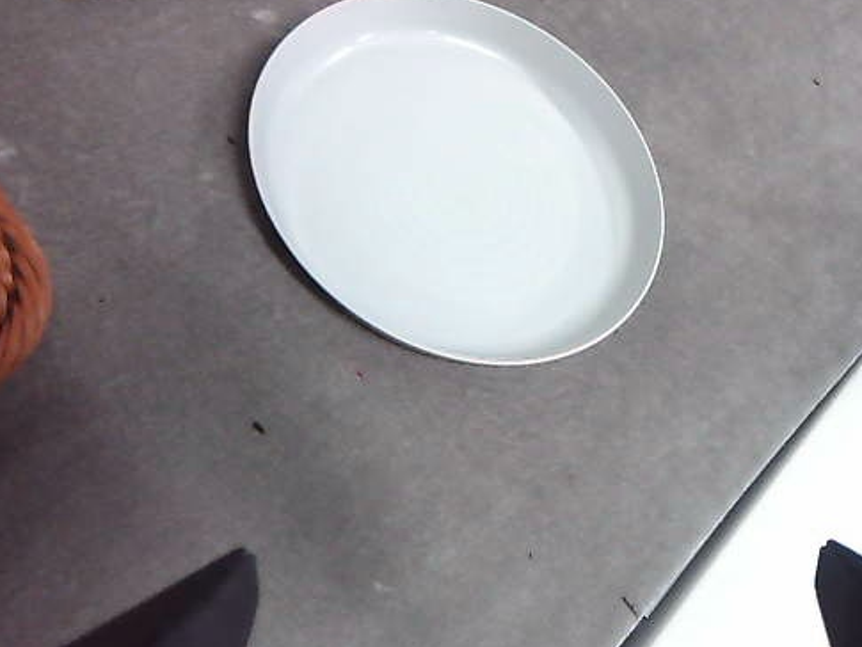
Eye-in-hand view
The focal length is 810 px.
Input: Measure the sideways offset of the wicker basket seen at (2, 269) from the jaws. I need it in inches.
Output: left by 5.7 inches
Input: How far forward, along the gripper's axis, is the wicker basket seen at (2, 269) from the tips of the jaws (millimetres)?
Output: 109 millimetres
